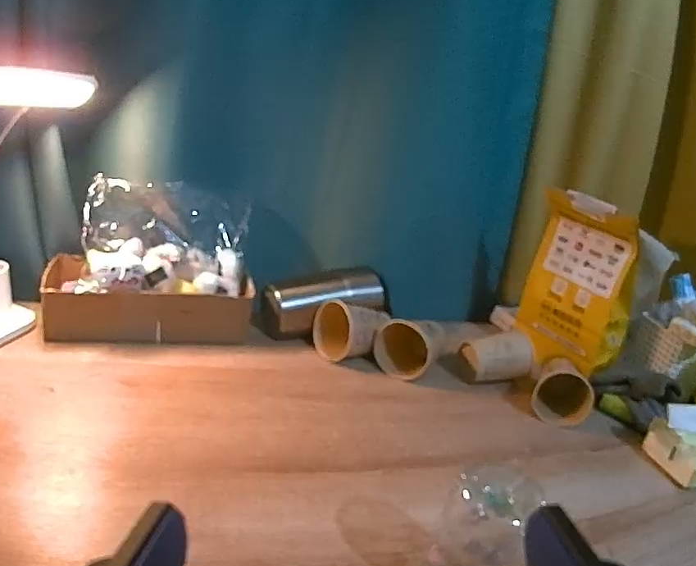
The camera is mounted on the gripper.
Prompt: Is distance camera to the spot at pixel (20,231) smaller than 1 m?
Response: yes

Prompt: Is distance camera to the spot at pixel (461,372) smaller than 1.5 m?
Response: yes

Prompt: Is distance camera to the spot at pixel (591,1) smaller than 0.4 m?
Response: no

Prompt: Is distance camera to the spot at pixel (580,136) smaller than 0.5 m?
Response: no

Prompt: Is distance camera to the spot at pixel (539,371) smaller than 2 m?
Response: yes

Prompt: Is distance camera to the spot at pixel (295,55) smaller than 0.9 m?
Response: yes

